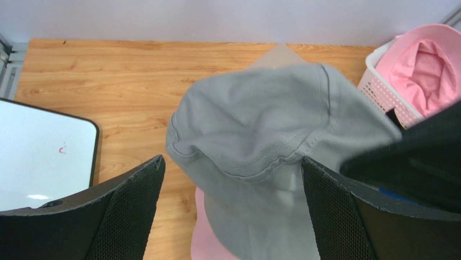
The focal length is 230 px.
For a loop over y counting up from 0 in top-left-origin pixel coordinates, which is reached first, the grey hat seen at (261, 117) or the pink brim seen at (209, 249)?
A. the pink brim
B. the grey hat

B. the grey hat

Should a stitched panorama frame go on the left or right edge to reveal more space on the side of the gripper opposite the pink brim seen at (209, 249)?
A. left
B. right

B. right

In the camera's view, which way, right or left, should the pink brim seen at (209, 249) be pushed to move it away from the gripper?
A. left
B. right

A. left

